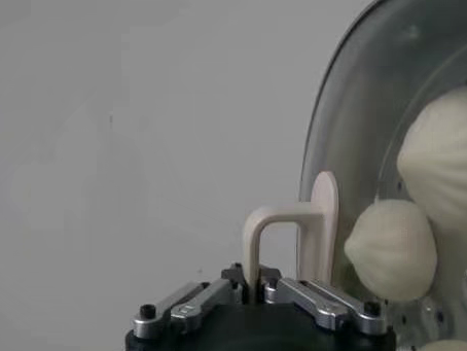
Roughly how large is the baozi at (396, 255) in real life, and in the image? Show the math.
Actual size ≈ 7.3 cm
Endpoints: (369, 207), (420, 296)
Apparent size = √((420 - 369)² + (296 - 207)²) = 103 px
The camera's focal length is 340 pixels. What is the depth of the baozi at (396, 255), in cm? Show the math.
Depth = focal length · actual size / apparent size = 340 · 7.3 / 103 = 24.1 cm
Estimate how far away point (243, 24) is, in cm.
49.6
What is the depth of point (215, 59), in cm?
49.9
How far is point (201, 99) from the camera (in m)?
0.503
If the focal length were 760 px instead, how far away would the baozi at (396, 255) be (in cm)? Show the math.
Depth = focal length · actual size / apparent size = 760 · 7.3 / 103 = 53.9 cm
